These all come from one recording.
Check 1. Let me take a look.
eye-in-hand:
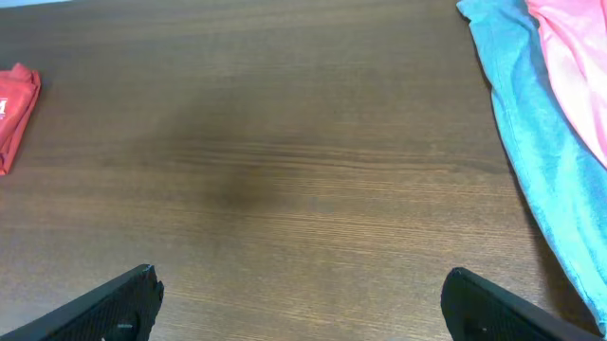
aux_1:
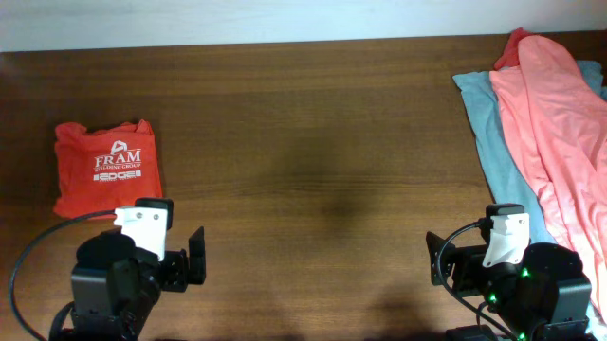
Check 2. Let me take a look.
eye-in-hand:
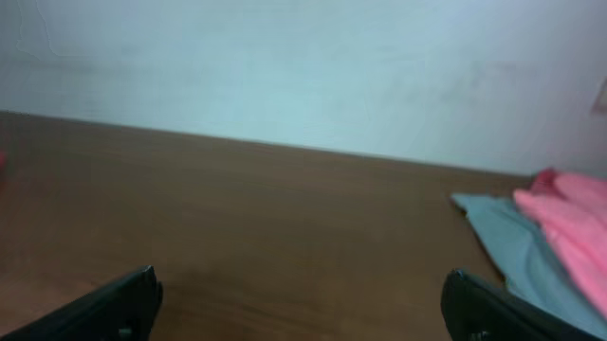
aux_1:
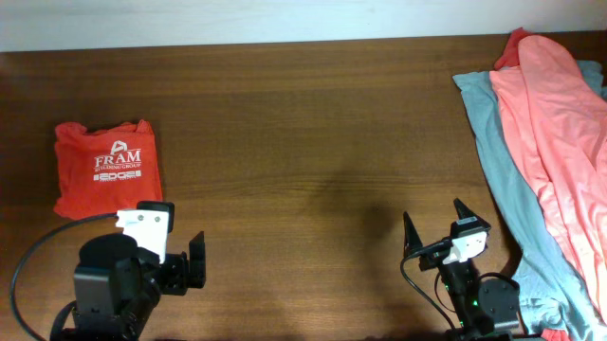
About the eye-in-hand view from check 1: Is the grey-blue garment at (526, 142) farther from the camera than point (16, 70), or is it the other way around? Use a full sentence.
Of the pair the grey-blue garment at (526, 142) and point (16, 70), the one farther out is point (16, 70).
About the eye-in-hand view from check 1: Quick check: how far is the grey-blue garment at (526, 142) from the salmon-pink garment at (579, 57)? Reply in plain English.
Straight-line distance, the grey-blue garment at (526, 142) to the salmon-pink garment at (579, 57): 0.130 m.
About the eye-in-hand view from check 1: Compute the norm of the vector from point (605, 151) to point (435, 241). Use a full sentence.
Taking depth into account, point (605, 151) and point (435, 241) are 0.200 m apart.
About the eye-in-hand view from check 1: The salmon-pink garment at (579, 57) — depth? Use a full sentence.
The photo places the salmon-pink garment at (579, 57) at a depth of 0.370 m.
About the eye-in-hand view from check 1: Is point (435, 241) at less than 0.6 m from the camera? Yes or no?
yes
